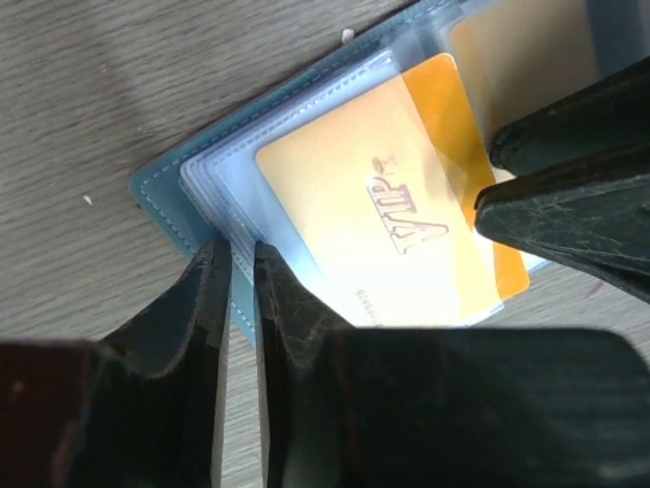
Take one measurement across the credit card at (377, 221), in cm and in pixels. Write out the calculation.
Actual span ~ 5.3 cm
Endpoints: (310, 250), (490, 174)
Span in pixels = sqrt((490 - 310)**2 + (250 - 174)**2) = 195 px
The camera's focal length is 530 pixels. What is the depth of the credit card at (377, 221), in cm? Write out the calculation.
Distance from the camera = focal length * actual span / span in pixels = 530 * 5.3 / 195 = 14.4 cm
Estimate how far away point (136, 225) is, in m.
0.148
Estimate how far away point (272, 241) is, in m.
0.145
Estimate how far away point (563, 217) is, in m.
0.117
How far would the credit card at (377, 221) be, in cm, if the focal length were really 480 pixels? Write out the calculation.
Distance from the camera = focal length * actual span / span in pixels = 480 * 5.3 / 195 = 13.0 cm
